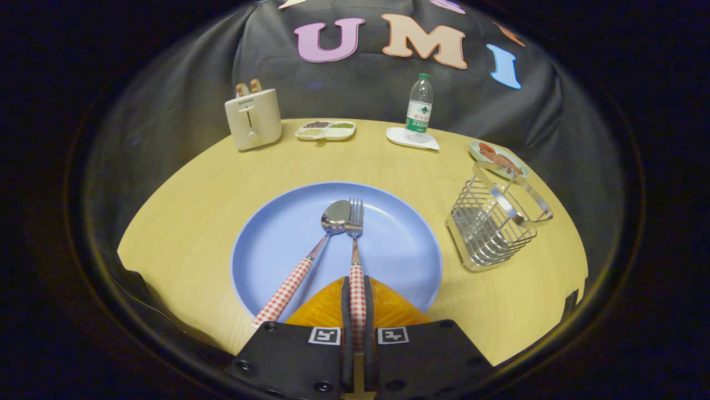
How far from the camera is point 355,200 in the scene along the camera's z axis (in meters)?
0.23

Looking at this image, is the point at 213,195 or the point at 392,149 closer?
the point at 213,195

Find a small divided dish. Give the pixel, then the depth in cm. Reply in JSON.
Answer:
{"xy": [325, 130], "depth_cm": 44.3}

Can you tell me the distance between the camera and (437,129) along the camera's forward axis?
59.5cm

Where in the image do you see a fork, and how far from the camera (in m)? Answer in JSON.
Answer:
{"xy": [355, 233], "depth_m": 0.198}

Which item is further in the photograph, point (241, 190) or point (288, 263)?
point (241, 190)

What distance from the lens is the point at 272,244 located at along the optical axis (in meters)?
0.18

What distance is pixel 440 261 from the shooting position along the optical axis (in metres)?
0.15

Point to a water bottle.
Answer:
(419, 108)

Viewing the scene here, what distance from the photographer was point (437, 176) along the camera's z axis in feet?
1.06

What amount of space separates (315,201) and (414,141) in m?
0.36

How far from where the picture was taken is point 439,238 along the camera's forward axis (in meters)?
0.21

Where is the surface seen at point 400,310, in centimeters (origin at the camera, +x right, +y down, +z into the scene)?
(2.4, 6.9, 8.8)

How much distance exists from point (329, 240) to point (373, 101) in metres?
0.68

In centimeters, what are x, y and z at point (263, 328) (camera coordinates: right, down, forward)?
(-4.5, 6.5, 5.8)

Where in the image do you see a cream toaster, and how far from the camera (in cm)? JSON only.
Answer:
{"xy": [253, 118], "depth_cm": 32.3}

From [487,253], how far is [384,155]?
30.1 centimetres

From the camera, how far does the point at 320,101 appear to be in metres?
0.62

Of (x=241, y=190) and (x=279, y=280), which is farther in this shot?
(x=241, y=190)

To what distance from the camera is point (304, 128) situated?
462 mm

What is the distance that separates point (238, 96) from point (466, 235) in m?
0.61

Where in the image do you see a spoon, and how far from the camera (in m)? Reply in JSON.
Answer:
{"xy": [310, 260], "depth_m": 0.160}

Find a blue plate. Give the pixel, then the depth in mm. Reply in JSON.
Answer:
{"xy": [399, 250], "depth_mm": 186}
